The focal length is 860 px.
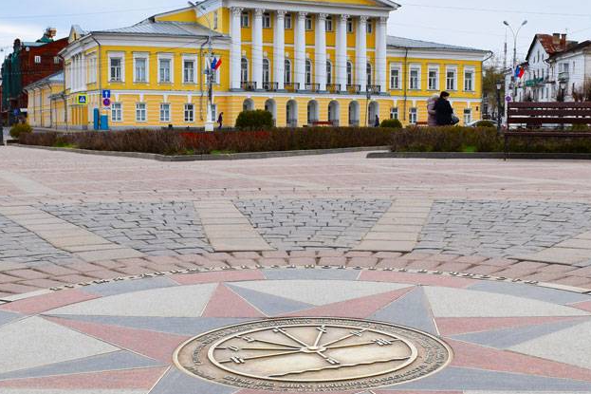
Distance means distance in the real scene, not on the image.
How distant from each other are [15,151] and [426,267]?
35.2 meters

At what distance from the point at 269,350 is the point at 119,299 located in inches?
66.6

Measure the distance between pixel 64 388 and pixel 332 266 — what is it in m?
3.37

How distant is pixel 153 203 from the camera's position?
38.1ft

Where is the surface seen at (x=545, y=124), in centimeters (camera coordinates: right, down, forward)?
(664, -191, 2257)

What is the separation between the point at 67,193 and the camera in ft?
43.9

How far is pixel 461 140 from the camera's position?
24.6 m

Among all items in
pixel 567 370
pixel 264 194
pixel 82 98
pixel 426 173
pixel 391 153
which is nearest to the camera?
pixel 567 370

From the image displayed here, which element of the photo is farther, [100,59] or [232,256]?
[100,59]

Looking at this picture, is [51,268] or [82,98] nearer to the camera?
[51,268]

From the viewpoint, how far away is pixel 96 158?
29615 millimetres

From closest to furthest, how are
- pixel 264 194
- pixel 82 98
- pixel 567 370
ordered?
pixel 567 370 → pixel 264 194 → pixel 82 98

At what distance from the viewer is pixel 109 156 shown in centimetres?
3119

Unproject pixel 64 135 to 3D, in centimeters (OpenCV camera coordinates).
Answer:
(-1244, -332, 4676)

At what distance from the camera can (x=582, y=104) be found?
21462 mm

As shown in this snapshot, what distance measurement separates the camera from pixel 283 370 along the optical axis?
407 centimetres

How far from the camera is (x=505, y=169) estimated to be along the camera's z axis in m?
18.1

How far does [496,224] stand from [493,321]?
4.42 metres

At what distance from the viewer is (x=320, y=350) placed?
438 centimetres

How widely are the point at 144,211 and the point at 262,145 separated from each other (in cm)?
1881

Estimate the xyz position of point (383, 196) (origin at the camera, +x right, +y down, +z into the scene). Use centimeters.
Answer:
(127, -1, 1229)

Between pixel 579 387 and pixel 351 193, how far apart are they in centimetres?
905

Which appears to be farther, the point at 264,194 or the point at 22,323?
the point at 264,194
